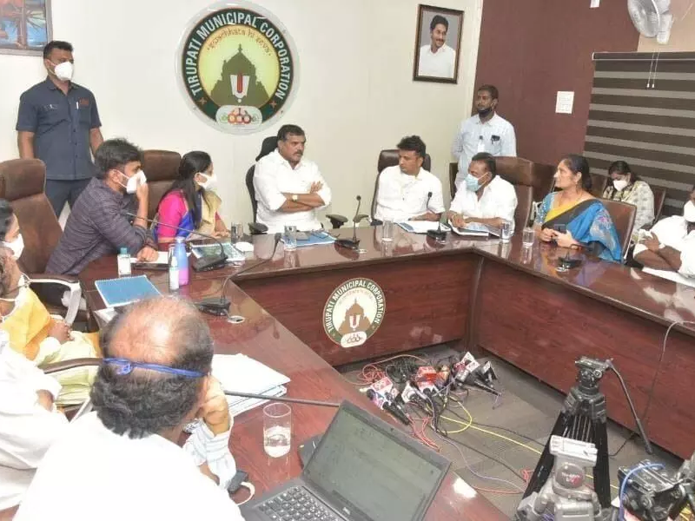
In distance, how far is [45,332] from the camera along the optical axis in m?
1.83

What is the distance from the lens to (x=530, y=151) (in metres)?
5.30

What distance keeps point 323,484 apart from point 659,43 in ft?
14.2

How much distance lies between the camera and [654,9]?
3765 mm

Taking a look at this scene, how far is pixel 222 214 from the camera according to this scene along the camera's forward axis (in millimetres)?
4574

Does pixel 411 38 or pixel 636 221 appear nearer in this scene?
pixel 636 221

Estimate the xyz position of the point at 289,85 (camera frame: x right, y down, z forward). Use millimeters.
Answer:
(-457, -1395, 4565)

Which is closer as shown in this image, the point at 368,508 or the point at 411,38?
the point at 368,508

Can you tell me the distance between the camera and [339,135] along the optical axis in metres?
4.89

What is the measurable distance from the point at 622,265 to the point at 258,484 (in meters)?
2.41

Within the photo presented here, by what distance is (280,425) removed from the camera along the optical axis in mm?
1323

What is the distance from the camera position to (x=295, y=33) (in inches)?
177

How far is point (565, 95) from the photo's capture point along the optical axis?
489cm

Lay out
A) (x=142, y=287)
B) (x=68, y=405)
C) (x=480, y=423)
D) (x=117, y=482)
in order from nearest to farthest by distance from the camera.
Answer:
1. (x=117, y=482)
2. (x=68, y=405)
3. (x=142, y=287)
4. (x=480, y=423)

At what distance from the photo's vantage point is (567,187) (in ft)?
10.7

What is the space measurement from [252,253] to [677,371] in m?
1.93

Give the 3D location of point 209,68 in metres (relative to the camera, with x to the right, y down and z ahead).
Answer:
(-1.01, -1.42, 4.25)

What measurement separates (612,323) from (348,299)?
1.23 meters

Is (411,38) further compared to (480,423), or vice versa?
(411,38)

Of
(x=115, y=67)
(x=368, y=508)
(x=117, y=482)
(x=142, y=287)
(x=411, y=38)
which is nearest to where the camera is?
(x=117, y=482)

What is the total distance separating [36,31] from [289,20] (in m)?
1.74

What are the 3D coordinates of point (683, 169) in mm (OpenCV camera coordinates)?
(2470, -668, 4063)

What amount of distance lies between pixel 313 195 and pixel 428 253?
1.10m
